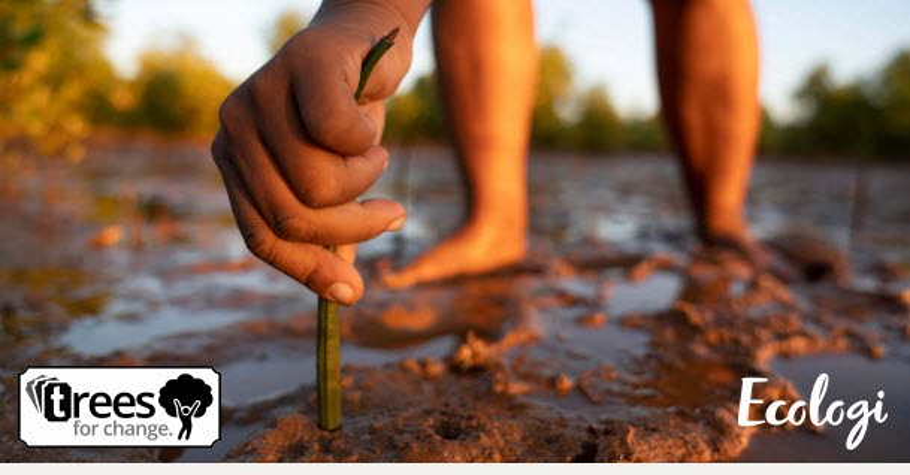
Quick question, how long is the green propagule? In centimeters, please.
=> 21.0
